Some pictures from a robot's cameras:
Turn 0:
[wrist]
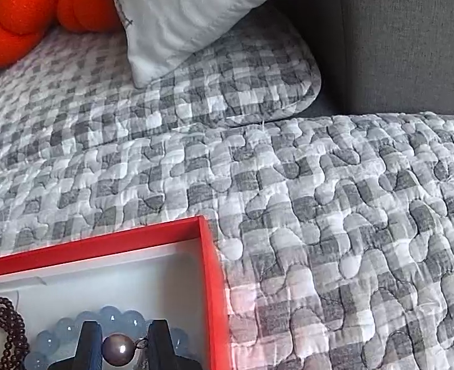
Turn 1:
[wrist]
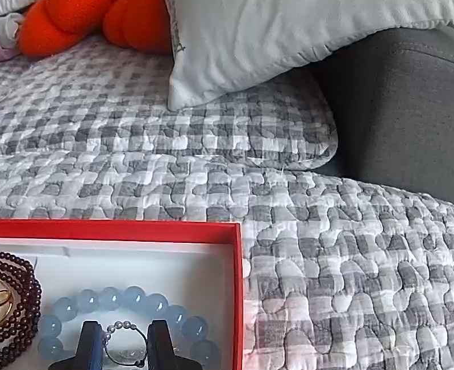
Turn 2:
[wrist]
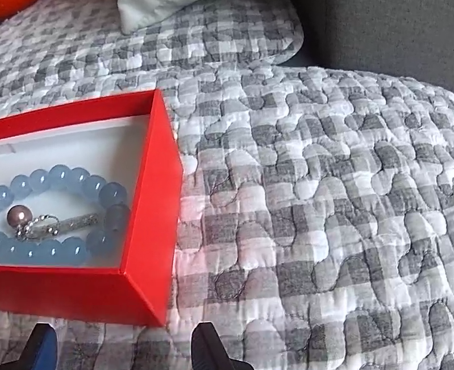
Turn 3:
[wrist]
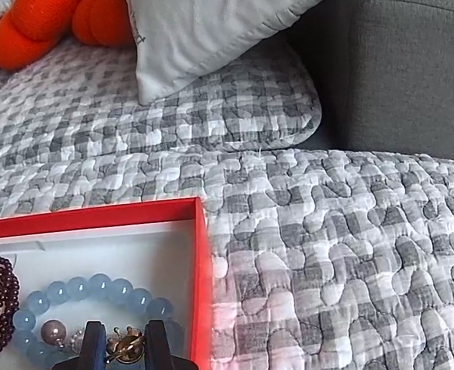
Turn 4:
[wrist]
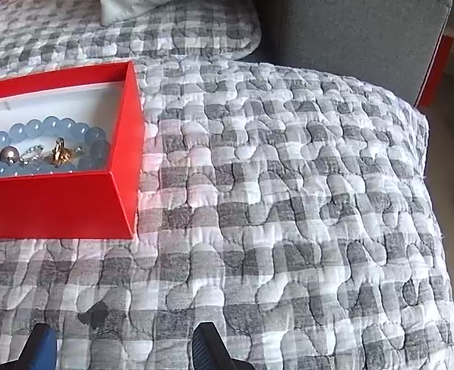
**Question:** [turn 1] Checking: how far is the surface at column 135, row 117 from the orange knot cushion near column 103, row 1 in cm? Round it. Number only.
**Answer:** 34

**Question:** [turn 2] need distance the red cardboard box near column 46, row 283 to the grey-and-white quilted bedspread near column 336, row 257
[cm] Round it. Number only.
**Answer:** 13

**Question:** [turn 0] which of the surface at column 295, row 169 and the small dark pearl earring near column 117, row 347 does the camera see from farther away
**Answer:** surface at column 295, row 169

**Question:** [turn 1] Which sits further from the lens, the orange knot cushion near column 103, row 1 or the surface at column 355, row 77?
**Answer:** orange knot cushion near column 103, row 1

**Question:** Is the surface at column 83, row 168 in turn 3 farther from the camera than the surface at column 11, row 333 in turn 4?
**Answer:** Yep.

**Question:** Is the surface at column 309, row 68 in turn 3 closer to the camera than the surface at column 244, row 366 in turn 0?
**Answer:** Nope.

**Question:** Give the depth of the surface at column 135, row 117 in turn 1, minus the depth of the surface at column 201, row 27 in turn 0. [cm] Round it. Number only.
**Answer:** 7

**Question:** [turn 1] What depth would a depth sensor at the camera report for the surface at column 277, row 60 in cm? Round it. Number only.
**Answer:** 34

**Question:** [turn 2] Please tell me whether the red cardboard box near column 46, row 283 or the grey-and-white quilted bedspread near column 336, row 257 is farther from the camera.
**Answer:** grey-and-white quilted bedspread

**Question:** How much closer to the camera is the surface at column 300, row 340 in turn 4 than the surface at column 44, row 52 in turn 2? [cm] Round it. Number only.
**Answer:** 21

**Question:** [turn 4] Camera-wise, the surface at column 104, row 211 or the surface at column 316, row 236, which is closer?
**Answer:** surface at column 104, row 211

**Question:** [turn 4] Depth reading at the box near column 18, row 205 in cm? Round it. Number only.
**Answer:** 16

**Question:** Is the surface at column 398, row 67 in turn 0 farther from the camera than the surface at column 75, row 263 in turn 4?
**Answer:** Yep.

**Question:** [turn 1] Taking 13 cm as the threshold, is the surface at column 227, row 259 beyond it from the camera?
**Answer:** Yep.

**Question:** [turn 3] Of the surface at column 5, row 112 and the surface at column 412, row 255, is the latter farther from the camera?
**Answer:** Nope.

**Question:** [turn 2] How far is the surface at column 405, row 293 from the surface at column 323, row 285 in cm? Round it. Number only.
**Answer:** 4

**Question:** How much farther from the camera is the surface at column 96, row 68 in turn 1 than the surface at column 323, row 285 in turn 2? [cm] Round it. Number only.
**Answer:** 38

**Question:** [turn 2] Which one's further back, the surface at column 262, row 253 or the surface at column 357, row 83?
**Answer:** surface at column 357, row 83

